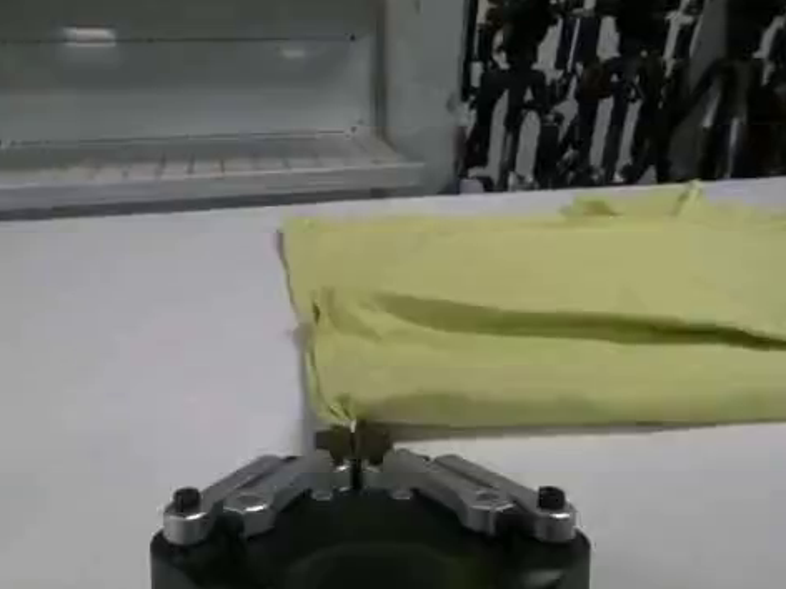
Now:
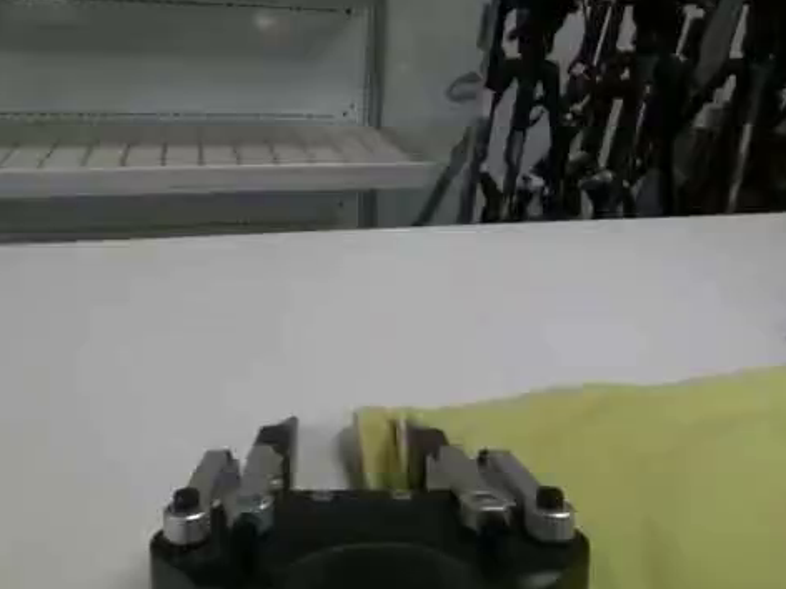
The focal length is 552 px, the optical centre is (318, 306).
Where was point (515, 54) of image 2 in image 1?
[504, 64]
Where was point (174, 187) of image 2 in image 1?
[201, 192]
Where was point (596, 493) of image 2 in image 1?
[457, 330]
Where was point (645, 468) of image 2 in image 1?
[498, 319]
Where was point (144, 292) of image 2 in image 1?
[166, 240]
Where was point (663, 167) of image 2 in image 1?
[659, 163]
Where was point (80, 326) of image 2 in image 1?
[121, 259]
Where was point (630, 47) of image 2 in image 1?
[615, 54]
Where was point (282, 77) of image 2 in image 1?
[297, 98]
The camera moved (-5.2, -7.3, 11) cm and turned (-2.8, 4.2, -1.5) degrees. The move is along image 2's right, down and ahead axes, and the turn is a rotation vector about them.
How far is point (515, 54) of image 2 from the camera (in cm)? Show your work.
In image 1: (504, 64)
Lens distortion: small
With the camera's turn undone = (504, 64) rotated by (2.8, -4.2, 1.5) degrees = (470, 41)
Parallax in x = 470 - 515 = -45 px
Pixels from centre = 470 - 318 = 152 px
Depth = (focal length * move right - pixels from centre * move ahead) / parallax = (552 * (-5.2) - 152 * 11) / (-45) = (-2870.4 - 1672) / (-45) = -4542.4 / (-45) = 100.9 cm
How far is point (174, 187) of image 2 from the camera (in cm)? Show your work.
In image 1: (201, 192)
Lens distortion: small
With the camera's turn undone = (201, 192) rotated by (2.8, -4.2, 1.5) degrees = (160, 157)
Parallax in y = 157 - 187 = -30 px
Pixels from centre = 157 - 306 = -149 px
Depth = (focal length * move down - pixels from centre * move ahead) / parallax = (552 * (-7.3) - (-149) * 11) / (-30) = (-4029.6 - (-1639)) / (-30) = -2390.6 / (-30) = 79.7 cm
